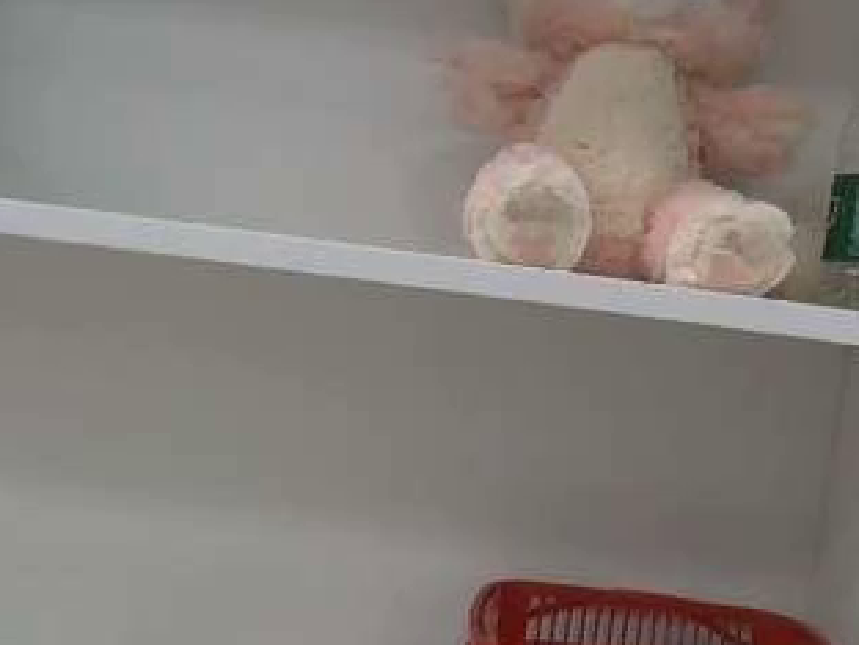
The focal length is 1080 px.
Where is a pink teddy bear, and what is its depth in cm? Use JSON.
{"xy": [612, 103], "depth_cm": 67.5}
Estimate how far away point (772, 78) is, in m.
0.786
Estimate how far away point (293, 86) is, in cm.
79.0
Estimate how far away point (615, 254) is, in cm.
67.5
